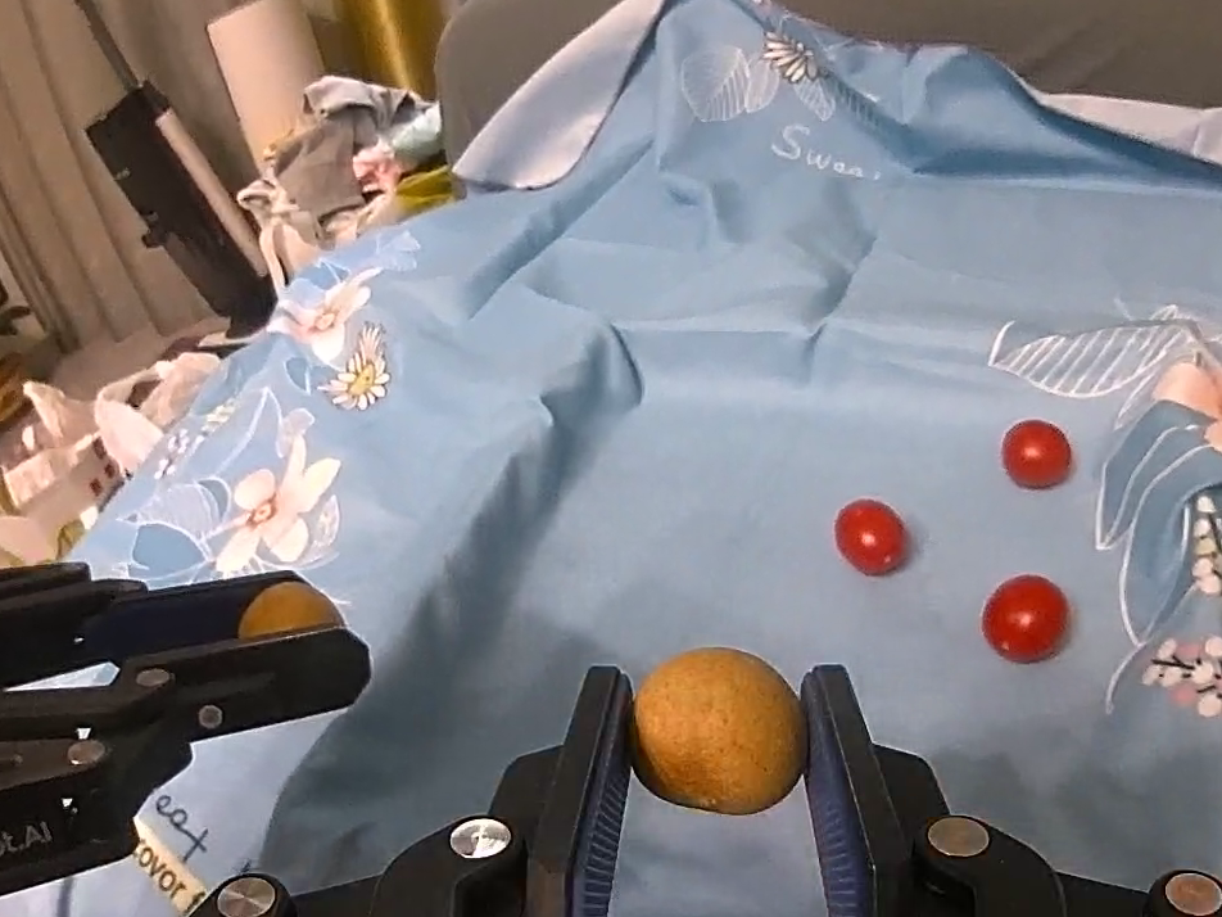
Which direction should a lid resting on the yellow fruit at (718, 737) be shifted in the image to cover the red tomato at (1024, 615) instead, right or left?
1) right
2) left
1
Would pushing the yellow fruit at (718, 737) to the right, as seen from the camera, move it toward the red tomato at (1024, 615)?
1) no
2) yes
2
